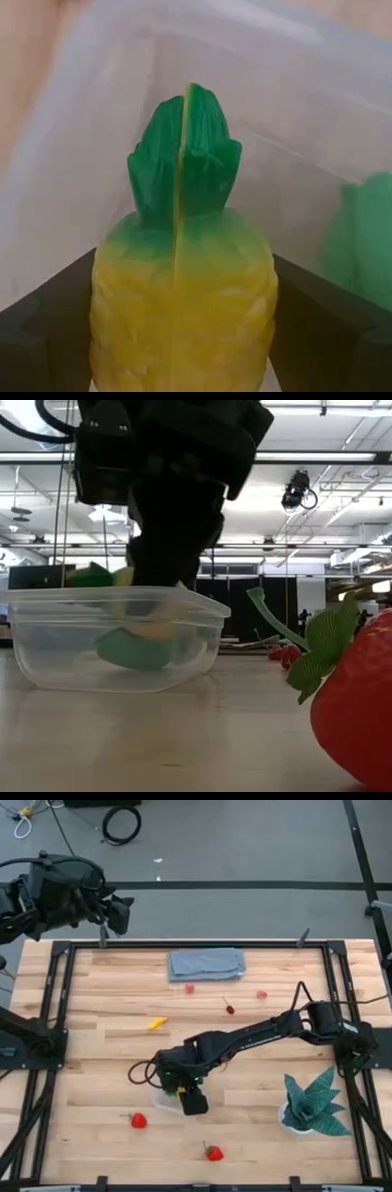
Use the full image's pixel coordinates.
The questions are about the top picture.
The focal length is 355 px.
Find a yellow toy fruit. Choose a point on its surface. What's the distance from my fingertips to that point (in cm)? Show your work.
Where the fingertips would meet: at (181, 258), depth ≈ 10.9 cm
Yellow toy fruit: at (183, 294), depth ≈ 6.9 cm
Ahead = object depth - fingertip depth = 6.9 - 10.9 = -4.0 cm
Right of the fingertips ≈ -0.3 cm
Down from the fingertips ≈ 0.0 cm
Distance = √(ahead² + right² + down²) = √((-4.0)² + (-0.3)² + 0.0²) = 4.0 cm
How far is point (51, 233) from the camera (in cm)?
15.4
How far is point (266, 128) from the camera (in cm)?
13.6
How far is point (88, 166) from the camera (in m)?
0.151
